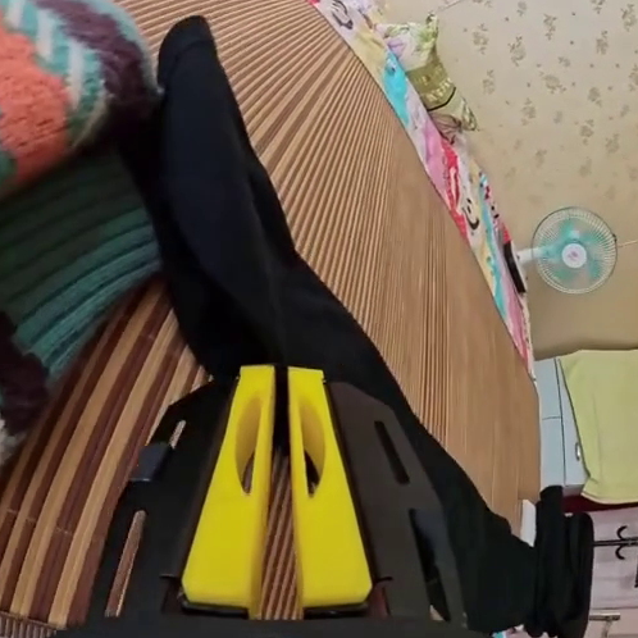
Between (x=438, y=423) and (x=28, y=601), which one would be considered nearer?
(x=28, y=601)

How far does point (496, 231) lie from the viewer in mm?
1355

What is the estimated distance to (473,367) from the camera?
63.0 centimetres

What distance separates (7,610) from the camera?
0.07 metres

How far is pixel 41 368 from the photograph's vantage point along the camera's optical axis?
0.10 metres

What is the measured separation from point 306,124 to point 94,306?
305mm

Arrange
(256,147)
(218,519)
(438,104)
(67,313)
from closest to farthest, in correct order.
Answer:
(218,519) → (67,313) → (256,147) → (438,104)

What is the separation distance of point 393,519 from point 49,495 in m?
0.13

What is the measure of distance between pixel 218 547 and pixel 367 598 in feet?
0.10

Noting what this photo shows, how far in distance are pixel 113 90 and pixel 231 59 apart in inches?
9.01

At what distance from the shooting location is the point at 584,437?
1.68m

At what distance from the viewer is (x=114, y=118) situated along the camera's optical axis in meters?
0.12

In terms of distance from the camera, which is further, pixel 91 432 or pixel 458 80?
pixel 458 80

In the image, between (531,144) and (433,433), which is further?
(531,144)

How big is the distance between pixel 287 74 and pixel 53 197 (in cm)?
33.1

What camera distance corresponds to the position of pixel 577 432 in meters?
1.72

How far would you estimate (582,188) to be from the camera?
1315mm

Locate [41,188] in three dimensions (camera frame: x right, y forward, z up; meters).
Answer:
(-0.102, 0.109, 0.054)

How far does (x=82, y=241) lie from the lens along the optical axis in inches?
4.96

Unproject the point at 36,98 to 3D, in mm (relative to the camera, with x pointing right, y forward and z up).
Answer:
(-77, 73, 67)

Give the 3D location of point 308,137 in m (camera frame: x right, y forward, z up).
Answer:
(-0.008, 0.343, 0.182)

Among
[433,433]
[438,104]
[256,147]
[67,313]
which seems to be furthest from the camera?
[438,104]

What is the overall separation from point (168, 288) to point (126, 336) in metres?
0.03
